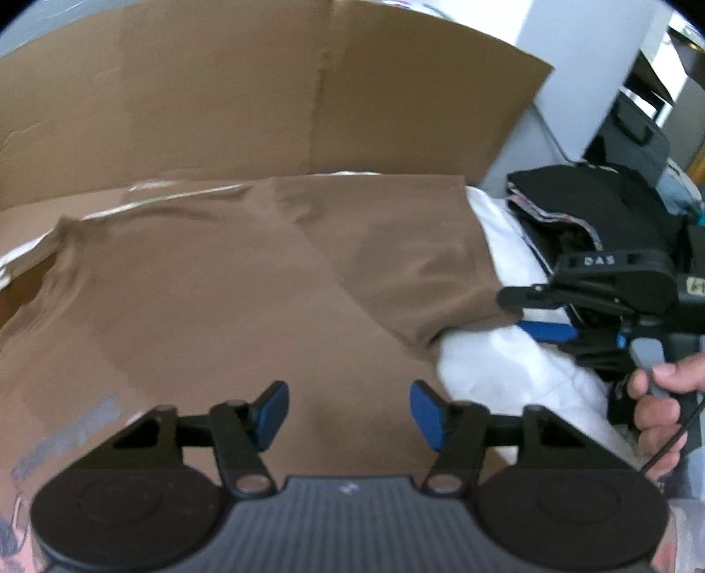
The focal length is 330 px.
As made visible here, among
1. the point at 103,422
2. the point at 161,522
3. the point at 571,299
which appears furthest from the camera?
the point at 571,299

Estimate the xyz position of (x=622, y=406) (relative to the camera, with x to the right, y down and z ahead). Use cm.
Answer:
(23.5, 8.2, 20.0)

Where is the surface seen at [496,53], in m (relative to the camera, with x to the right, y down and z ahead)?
(0.141, -0.244, 0.216)

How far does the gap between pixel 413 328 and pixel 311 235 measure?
0.386 ft

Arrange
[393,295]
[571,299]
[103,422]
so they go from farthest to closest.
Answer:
[393,295]
[571,299]
[103,422]

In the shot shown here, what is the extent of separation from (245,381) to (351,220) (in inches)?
6.25

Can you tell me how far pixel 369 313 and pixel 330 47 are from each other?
0.22 meters

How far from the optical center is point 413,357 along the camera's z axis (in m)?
0.21

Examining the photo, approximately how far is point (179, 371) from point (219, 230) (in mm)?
145

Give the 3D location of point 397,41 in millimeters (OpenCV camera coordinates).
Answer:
(41, -227, 207)

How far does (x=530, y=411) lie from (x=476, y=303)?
0.17 m

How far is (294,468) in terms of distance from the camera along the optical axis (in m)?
0.15

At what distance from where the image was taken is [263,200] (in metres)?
0.28

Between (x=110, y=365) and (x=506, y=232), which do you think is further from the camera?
(x=506, y=232)

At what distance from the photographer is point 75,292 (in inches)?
6.76

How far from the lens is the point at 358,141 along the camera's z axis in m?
0.30

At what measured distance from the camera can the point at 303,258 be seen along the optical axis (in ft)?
0.86

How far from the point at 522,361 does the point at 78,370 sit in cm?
31.3

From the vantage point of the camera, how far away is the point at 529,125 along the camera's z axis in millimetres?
336

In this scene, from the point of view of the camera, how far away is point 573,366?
23.8 centimetres

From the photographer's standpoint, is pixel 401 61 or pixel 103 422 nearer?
pixel 103 422

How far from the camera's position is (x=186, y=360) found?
16.5 centimetres
